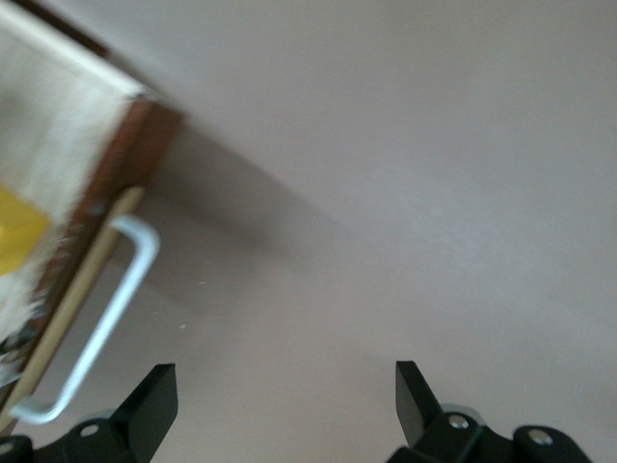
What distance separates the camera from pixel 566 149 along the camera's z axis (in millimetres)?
381

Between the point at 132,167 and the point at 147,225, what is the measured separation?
0.116 m

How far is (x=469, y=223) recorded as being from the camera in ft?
1.288

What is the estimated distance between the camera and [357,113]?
1.233 ft

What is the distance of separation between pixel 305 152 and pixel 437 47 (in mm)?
166

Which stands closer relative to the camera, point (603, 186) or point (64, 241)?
point (64, 241)

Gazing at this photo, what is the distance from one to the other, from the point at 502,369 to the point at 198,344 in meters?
0.342

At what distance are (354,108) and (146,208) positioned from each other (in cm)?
23.8

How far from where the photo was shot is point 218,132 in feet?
1.237

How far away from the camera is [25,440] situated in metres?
0.099

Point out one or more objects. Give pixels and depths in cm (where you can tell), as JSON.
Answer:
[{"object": "handle", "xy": [106, 317]}, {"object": "block", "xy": [16, 232], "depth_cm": 24.1}]

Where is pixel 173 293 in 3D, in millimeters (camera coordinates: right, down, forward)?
(-149, 66, 403)

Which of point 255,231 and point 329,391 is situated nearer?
point 255,231

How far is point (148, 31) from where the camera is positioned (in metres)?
0.363

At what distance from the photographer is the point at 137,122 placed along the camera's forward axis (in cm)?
22.8

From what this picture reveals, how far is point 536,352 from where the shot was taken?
0.414m

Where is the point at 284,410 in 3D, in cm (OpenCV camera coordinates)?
(-3.0, 20.2, 42.3)

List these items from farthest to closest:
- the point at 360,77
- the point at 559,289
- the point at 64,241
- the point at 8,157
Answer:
1. the point at 559,289
2. the point at 360,77
3. the point at 8,157
4. the point at 64,241
